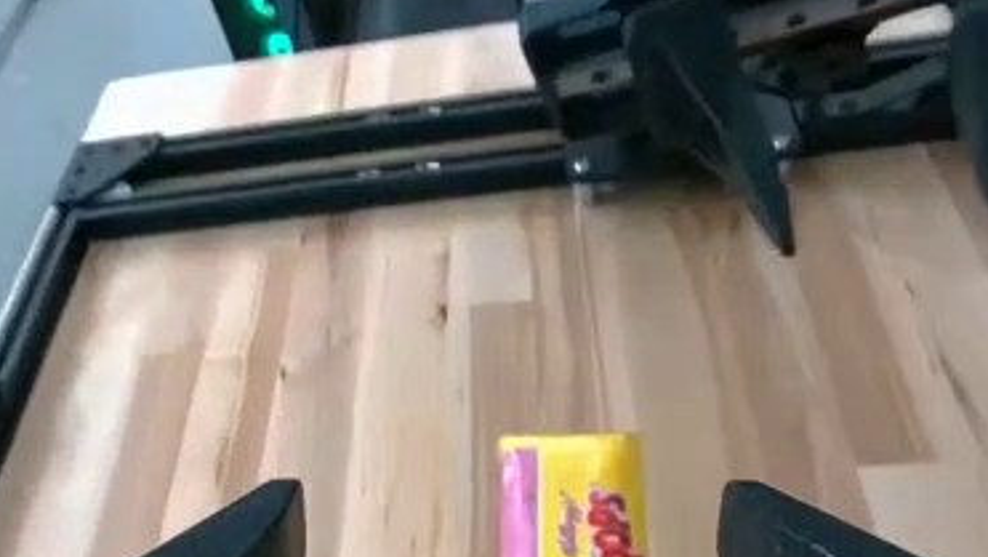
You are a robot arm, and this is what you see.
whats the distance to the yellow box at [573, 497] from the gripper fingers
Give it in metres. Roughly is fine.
0.13
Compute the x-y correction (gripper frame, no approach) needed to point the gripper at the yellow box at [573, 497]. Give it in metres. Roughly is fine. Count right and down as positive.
0.02, 0.06
